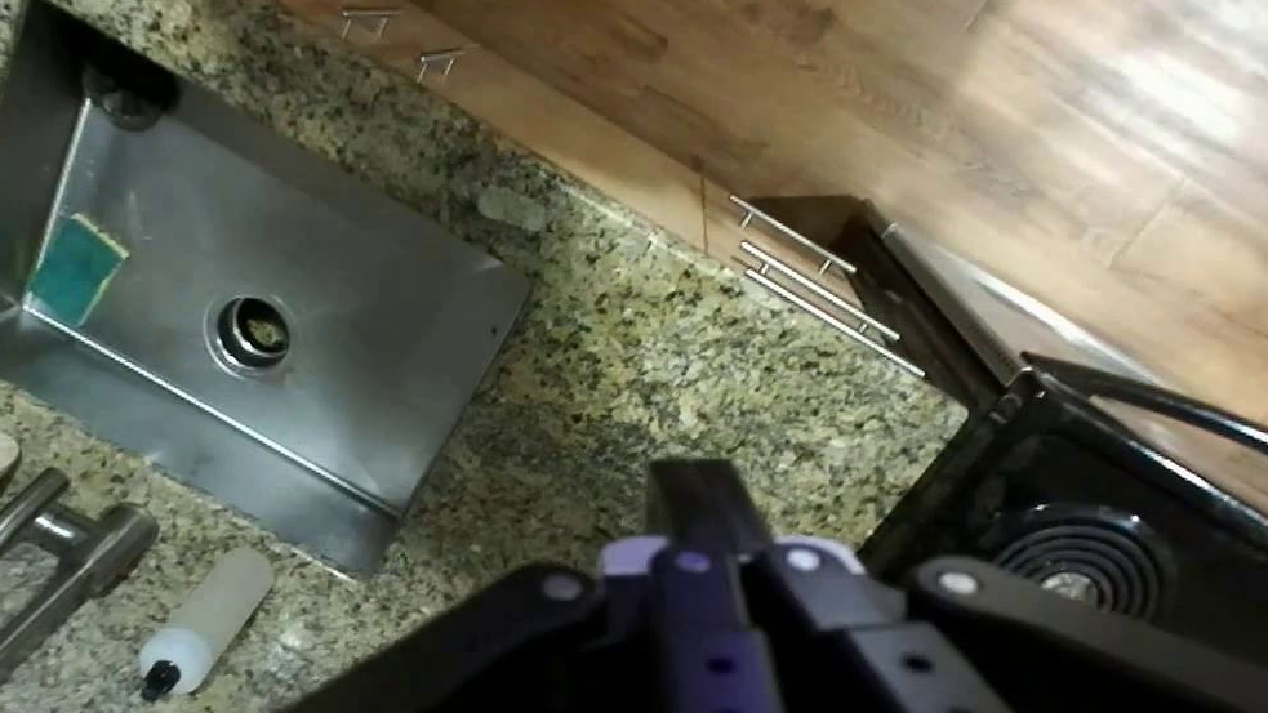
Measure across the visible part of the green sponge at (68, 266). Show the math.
Physical span ≈ 7.5 cm
Edge pixels: (46, 251), (104, 290)
Span in pixels = √((104 - 46)² + (290 - 251)²) = 70 px
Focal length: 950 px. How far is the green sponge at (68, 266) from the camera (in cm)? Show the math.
Distance = focal length × physical span / span in pixels = 950 × 7.5 / 70 = 101.8 cm
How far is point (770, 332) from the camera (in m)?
0.843
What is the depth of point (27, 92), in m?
0.900
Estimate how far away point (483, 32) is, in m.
1.573
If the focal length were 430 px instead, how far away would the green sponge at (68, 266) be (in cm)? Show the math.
Distance = focal length × physical span / span in pixels = 430 × 7.5 / 70 = 46.1 cm
